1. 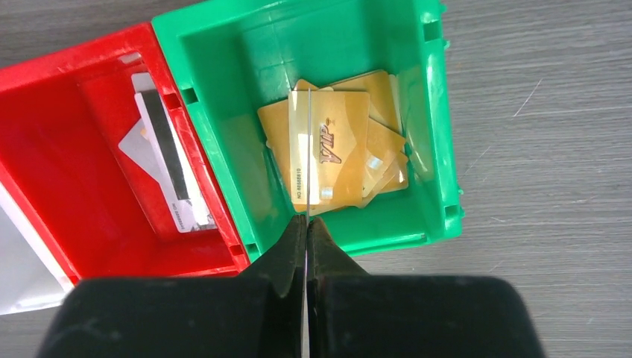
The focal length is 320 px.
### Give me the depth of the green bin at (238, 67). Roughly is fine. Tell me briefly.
Close to 8 inches.

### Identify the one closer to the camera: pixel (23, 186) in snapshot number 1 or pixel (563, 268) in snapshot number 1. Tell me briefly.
Pixel (23, 186) in snapshot number 1 is closer.

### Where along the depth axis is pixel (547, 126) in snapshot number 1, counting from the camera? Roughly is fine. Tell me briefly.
9 inches, roughly.

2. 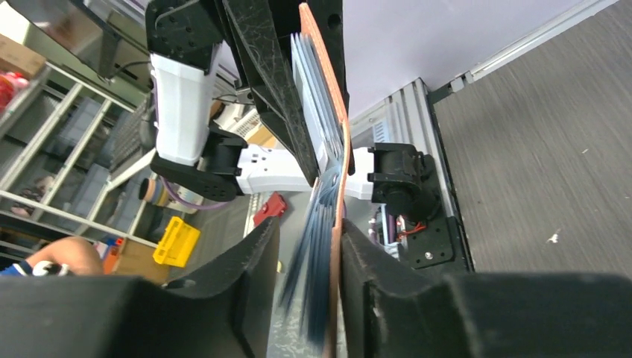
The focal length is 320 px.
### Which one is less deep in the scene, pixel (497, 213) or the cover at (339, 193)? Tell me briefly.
The cover at (339, 193), it seems.

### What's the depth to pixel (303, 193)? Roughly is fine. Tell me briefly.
32 inches, roughly.

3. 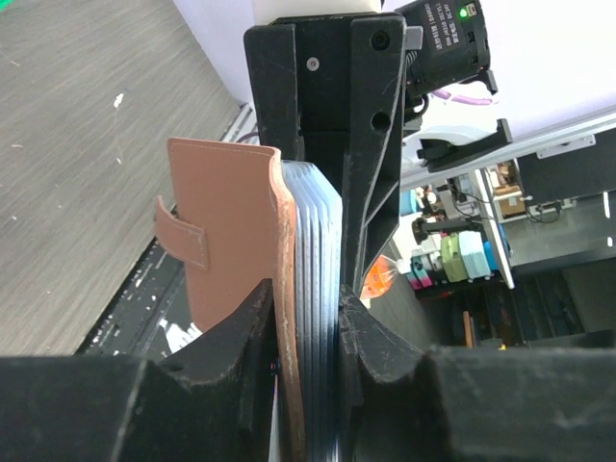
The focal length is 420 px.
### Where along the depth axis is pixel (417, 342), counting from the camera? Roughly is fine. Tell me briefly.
Close to 177 inches.

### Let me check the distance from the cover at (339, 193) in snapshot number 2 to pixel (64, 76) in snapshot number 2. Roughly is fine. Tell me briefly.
Straight line: 175 inches.

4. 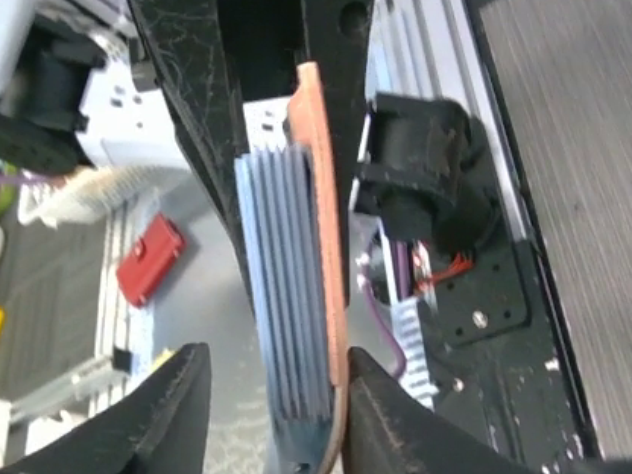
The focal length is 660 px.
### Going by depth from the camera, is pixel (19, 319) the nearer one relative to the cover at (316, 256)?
Nope

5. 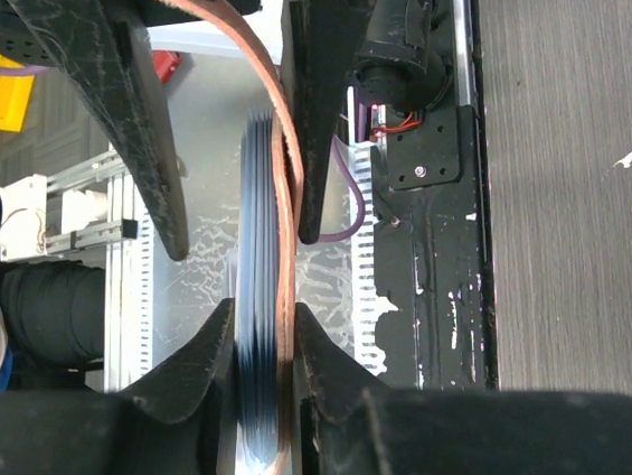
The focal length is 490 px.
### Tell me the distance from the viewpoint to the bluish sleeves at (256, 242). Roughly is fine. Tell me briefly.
I'd say 5 inches.

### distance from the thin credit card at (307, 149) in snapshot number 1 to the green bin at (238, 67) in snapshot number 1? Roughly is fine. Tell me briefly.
It comes to 3 inches.

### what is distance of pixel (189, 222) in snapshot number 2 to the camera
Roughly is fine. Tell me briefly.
141 inches or so.

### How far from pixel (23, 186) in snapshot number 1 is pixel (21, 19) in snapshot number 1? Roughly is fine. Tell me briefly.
roughly 5 inches

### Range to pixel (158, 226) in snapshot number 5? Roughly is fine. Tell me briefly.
It's about 5 inches away.

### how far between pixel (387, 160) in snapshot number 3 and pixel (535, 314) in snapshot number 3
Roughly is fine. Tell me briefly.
It comes to 207 inches.

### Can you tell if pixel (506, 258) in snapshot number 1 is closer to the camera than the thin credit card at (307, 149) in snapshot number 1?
Nope

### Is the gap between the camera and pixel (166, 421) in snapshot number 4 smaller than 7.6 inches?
Yep

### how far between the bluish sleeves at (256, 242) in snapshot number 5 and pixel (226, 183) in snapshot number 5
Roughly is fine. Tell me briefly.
Best guess: 20 inches.

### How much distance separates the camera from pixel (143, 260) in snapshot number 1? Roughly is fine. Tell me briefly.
Its depth is about 10 inches.

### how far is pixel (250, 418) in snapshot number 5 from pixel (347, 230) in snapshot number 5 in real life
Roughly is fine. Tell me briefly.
About 16 inches.

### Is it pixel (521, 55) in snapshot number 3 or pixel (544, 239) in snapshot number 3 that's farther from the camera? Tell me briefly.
Pixel (544, 239) in snapshot number 3, it's more distant.

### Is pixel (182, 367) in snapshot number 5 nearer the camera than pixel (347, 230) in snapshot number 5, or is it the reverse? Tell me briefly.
The nearer one is pixel (182, 367) in snapshot number 5.

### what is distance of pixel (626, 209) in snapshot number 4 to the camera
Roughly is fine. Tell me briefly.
I'd say 19 inches.

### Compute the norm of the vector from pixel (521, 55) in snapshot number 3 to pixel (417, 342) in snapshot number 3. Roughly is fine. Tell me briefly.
Straight line: 163 inches.

